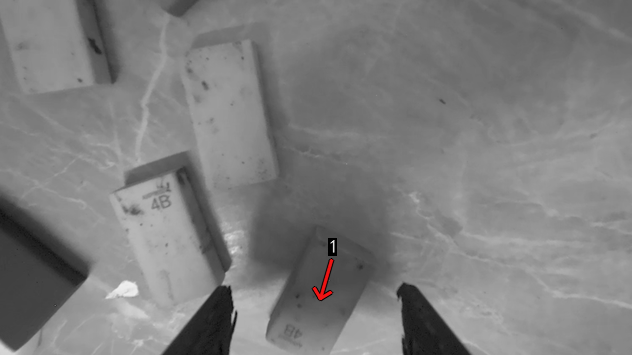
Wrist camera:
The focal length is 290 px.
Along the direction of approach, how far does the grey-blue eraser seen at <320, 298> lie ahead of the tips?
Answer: 0.8 cm
